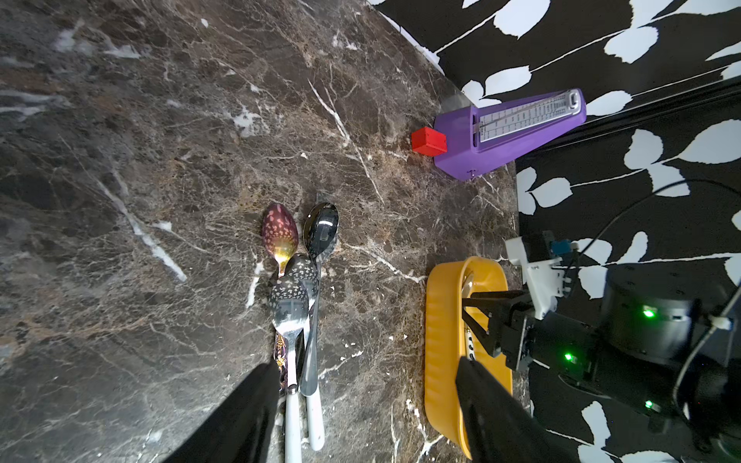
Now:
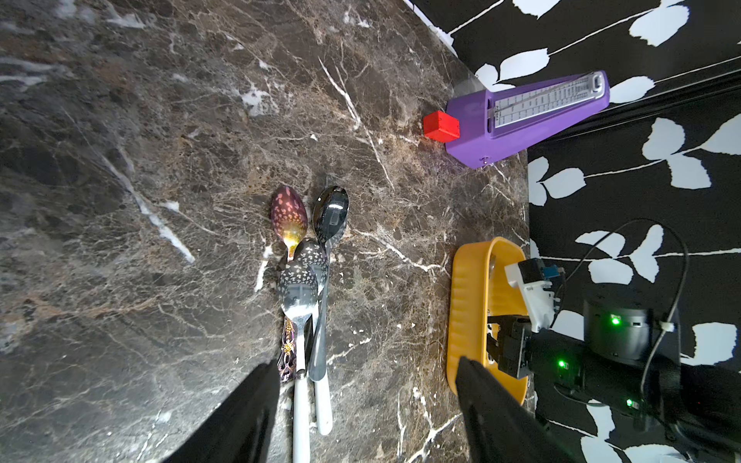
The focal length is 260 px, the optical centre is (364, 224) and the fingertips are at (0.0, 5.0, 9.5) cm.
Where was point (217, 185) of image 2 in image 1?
[209, 205]
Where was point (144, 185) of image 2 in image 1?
[137, 207]
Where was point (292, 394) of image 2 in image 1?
[284, 410]
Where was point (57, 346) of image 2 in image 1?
[49, 367]
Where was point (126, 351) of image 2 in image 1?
[117, 370]
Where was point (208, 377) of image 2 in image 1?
[200, 395]
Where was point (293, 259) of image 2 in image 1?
[285, 275]
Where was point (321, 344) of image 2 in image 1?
[313, 358]
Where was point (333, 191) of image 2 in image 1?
[322, 208]
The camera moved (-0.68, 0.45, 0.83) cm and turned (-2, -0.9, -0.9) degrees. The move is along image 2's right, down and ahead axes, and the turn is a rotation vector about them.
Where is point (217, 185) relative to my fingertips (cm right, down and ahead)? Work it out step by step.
Match in image 1: (209, 205)
Lens distortion: small
Without the rotation = (209, 205) rotated by (2, 0.9, 0.9) degrees = (214, 194)
Shift in y = 194 - 185 = 9 px, too small to triangulate
Depth ~ 21.4 cm
Right of the camera ~ -12.1 cm
Down from the camera ~ -3.0 cm
Offset = (right, down, depth) - fingertips = (-12.1, -3.0, 21.4) - (0.0, 5.0, 9.5) = (-12.1, -8.0, 11.9) cm
Is that point where the fingertips would close? no
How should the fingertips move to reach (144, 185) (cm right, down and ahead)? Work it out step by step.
Match in image 1: (137, 207)
Lens distortion: small, but non-square pixels can throw off triangulation
Depth ~ 18.4 cm
Right of the camera ~ -15.5 cm
Down from the camera ~ -2.6 cm
Offset = (right, down, depth) - fingertips = (-15.5, -2.6, 18.4) - (0.0, 5.0, 9.5) = (-15.5, -7.6, 8.9) cm
Is that point where the fingertips would close? no
